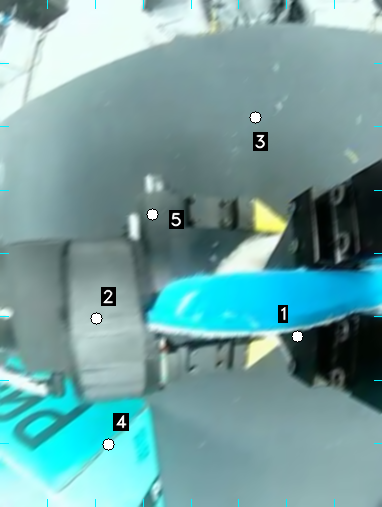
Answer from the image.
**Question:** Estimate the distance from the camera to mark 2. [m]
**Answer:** 0.091 metres.

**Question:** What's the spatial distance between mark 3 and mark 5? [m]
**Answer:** 0.141 metres.

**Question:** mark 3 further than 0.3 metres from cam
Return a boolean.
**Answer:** False

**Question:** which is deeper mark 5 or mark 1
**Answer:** Mark 5.

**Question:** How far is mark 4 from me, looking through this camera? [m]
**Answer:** 0.188 metres.

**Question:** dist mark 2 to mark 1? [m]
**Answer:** 0.074 metres.

